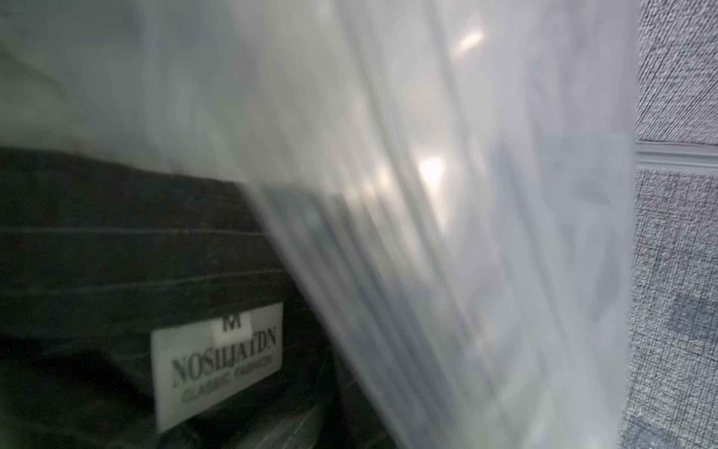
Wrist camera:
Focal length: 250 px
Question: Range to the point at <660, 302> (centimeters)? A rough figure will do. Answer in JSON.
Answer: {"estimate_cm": 48}

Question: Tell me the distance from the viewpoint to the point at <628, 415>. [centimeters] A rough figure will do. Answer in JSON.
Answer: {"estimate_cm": 48}

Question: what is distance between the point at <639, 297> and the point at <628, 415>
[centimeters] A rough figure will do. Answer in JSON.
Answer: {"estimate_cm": 21}

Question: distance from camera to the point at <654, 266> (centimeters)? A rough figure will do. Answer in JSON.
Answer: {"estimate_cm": 49}

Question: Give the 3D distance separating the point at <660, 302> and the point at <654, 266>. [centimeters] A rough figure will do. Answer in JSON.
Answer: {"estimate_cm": 6}

